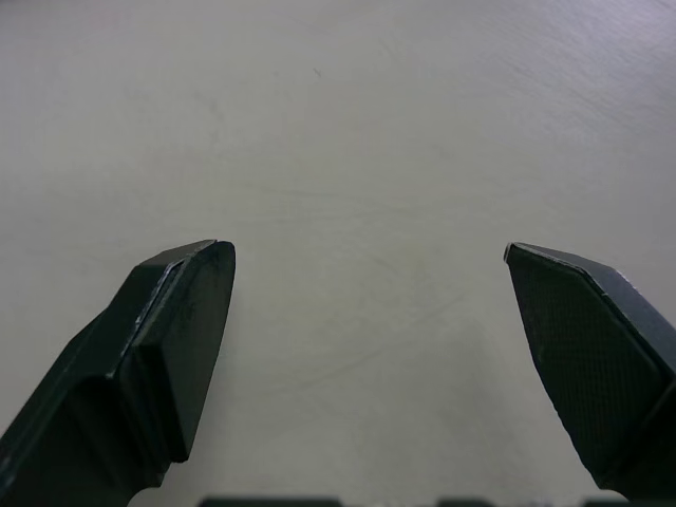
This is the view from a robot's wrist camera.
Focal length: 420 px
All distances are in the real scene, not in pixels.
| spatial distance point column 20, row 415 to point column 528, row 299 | 9cm |
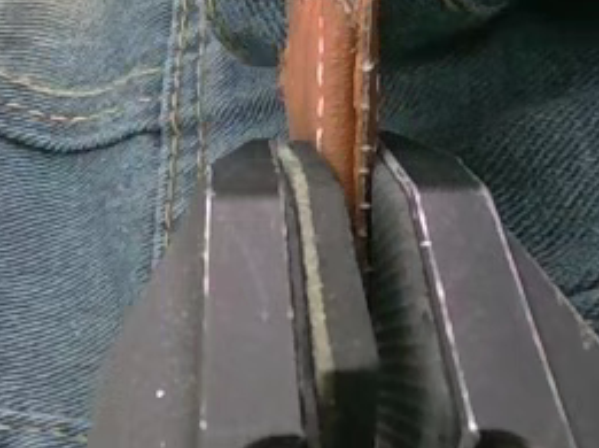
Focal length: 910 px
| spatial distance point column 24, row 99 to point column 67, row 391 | 6cm |
